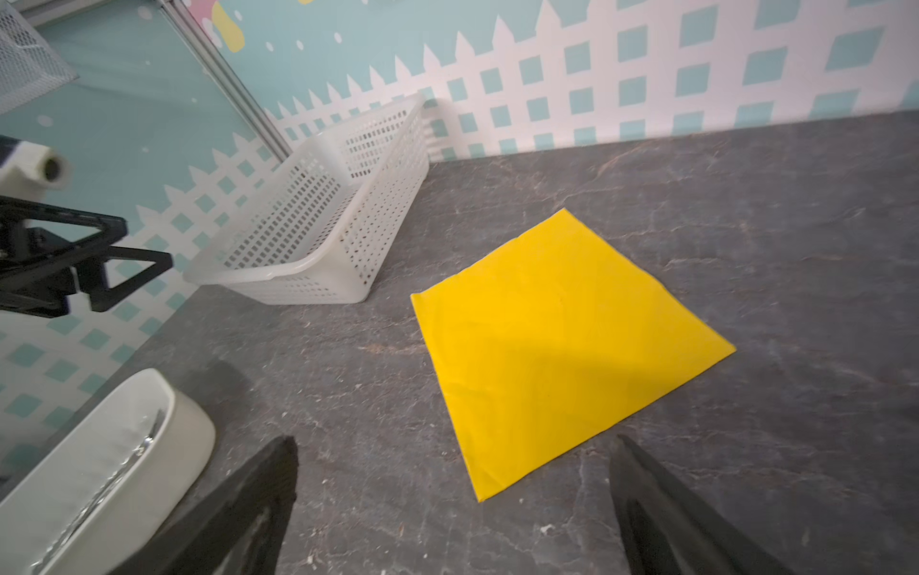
Operator: Is the yellow napkin @ [560, 338] narrow enough for fingers limited to a 400 mm opening? Return a boolean.
Robot: true
Operator: Determine if the yellow napkin @ [560, 338] sits right or left of the white perforated basket @ [342, 222] in the picture.
Robot: right
Operator: To get the white perforated basket @ [342, 222] onto the yellow napkin @ [560, 338], is the required image direction down or up?
Robot: down
